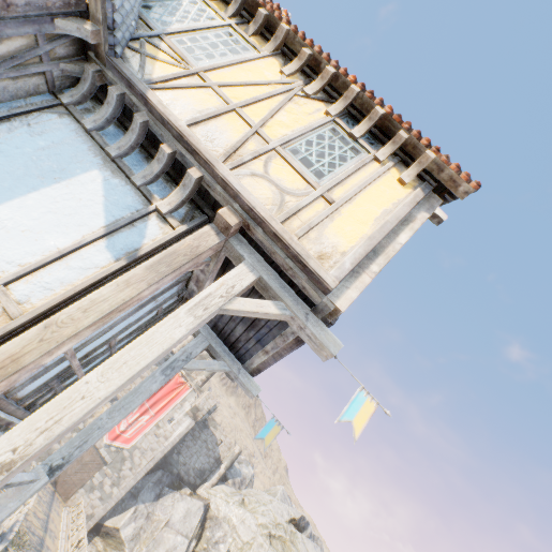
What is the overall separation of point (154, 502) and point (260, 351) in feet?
119

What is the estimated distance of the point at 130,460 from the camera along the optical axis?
106 feet

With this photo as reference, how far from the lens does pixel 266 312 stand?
3823mm

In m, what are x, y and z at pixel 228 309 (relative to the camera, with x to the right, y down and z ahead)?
(-0.51, 0.34, 3.67)

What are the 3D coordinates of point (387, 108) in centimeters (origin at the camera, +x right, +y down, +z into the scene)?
(169, -255, 513)

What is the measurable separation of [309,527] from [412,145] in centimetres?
5005

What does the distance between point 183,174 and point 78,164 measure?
1235 millimetres

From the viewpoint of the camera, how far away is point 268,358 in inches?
218

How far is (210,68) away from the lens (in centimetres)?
468

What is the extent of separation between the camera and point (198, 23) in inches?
204

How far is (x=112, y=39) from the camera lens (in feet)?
12.7

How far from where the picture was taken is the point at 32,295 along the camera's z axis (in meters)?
3.13

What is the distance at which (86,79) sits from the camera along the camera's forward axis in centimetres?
416

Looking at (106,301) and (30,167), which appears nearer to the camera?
(106,301)

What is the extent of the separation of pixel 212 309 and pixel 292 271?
963 millimetres

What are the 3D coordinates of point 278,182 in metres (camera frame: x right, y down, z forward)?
(0.02, -1.16, 4.17)

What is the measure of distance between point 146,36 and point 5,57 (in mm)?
1777

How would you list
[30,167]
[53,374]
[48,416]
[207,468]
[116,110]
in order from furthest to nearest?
1. [207,468]
2. [53,374]
3. [116,110]
4. [30,167]
5. [48,416]

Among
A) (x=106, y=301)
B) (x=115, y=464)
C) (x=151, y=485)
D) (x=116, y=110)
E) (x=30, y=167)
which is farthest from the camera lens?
(x=151, y=485)

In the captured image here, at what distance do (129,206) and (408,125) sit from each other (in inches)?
164

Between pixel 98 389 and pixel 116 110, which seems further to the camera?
pixel 116 110

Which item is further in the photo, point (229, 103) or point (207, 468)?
point (207, 468)

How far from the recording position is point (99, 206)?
12.4ft
